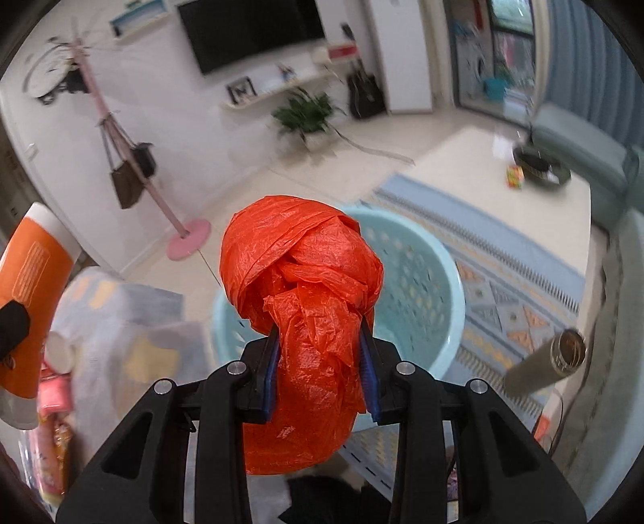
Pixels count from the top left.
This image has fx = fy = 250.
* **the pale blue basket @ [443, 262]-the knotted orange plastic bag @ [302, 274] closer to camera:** The knotted orange plastic bag.
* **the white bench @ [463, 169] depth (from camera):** 701 mm.
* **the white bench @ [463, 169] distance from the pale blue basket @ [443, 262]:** 672 mm.
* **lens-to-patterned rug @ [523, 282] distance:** 420 mm.
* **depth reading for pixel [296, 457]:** 78 mm.
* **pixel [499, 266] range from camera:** 463 mm.
